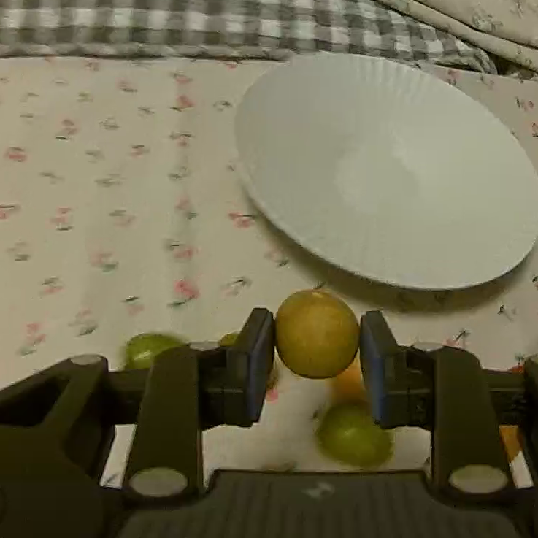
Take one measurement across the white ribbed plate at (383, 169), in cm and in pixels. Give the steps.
True span: about 20.8 cm
Edge pixels: (242, 100), (533, 245)
Span in pixels = sqrt((533 - 242)^2 + (245 - 100)^2) = 325 px
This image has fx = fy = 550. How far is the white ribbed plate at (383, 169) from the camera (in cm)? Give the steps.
Depth = focal length * true span / span in pixels = 550 * 20.8 / 325 = 35.2 cm
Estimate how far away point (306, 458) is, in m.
0.24
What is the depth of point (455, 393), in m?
0.09
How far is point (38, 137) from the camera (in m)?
0.34
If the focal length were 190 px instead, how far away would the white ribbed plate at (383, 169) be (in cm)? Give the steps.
Depth = focal length * true span / span in pixels = 190 * 20.8 / 325 = 12.2 cm
